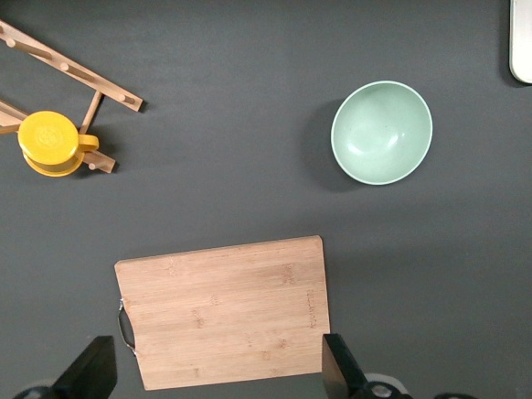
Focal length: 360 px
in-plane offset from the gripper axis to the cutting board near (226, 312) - 1.7 cm to the left; 12.0 cm down
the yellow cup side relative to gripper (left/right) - left
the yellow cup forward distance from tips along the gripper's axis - 28.2 cm
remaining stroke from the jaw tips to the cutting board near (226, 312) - 40.8 cm
